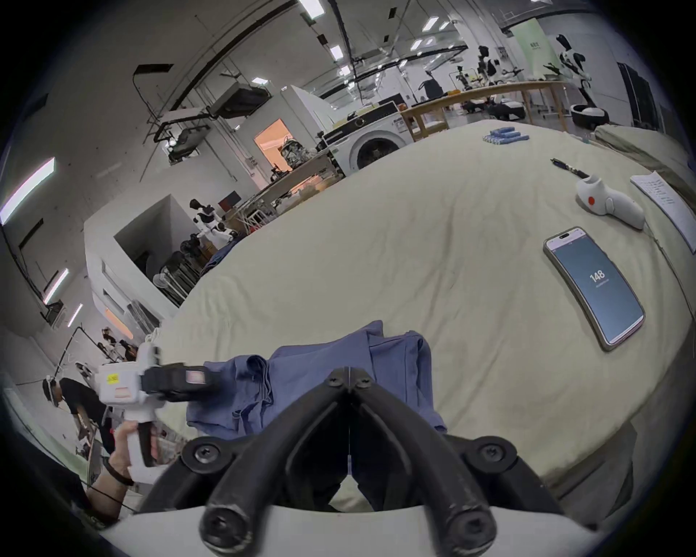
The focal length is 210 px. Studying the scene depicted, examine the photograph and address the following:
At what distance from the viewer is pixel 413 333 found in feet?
0.702

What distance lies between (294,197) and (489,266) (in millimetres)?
2211

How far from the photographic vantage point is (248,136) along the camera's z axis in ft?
16.806

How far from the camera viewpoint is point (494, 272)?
205mm

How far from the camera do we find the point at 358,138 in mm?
1279

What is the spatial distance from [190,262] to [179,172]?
2.601m

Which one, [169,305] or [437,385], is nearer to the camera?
[437,385]

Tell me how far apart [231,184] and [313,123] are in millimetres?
3189

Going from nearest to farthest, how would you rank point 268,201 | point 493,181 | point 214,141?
point 493,181
point 268,201
point 214,141

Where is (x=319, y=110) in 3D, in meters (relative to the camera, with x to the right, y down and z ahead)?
(-0.988, -5.921, 5.666)

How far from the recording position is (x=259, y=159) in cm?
561.2

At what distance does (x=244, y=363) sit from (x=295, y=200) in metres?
2.132

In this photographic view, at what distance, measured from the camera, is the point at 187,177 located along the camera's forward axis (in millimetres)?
4123

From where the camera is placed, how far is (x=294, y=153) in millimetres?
1588

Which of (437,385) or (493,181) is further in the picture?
(493,181)

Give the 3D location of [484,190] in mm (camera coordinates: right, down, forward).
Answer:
(261, -168, 316)

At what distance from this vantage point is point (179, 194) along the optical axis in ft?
12.756

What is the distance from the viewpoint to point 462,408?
13.8 centimetres

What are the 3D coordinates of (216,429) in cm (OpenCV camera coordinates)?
(-19.5, 22.4, 21.0)

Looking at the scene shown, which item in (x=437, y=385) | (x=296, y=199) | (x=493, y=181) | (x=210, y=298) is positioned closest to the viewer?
(x=437, y=385)

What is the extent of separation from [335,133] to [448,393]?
162.9 centimetres

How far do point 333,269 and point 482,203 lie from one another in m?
0.304
